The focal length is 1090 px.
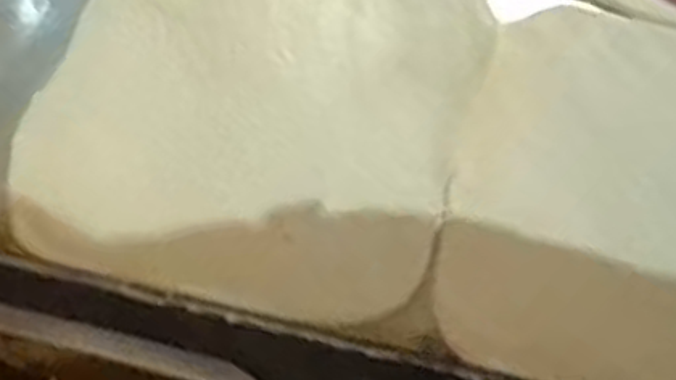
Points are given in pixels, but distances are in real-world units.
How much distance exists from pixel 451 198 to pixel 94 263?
0.156 metres

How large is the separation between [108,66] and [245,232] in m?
0.116

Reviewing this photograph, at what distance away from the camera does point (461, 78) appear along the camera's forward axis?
49.5 centimetres

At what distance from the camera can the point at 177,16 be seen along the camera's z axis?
0.525 meters

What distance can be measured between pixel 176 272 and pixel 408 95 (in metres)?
0.132

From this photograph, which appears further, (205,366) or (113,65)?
(113,65)

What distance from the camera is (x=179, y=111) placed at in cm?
50.2

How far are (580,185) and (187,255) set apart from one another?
172 millimetres

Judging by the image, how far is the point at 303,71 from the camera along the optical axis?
0.505 metres

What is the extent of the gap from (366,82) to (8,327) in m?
0.194

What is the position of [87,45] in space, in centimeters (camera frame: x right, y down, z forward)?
(-12.1, -7.0, 52.2)

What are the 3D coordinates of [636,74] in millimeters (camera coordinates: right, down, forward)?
(131, -51, 482)

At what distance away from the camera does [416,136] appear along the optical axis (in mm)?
487

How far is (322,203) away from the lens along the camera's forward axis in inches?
18.63

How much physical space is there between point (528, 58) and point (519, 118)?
2.8 centimetres

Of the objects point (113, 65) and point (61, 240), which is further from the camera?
point (113, 65)

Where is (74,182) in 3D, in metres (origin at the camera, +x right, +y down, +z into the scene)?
(-0.117, -0.003, 0.483)

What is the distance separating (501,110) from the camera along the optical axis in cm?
48.9

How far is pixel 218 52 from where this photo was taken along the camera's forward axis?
51.4 cm

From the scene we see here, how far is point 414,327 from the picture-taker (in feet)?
1.487
